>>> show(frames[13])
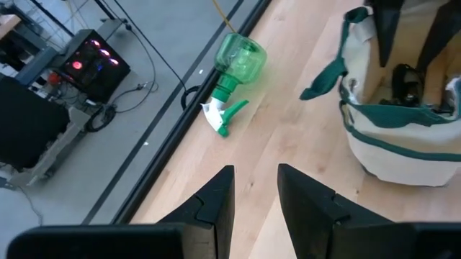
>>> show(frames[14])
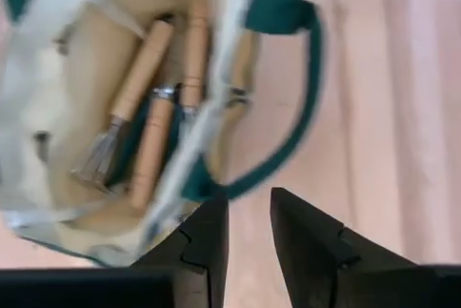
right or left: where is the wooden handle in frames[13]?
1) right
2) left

1

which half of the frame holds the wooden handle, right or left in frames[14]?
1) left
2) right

1

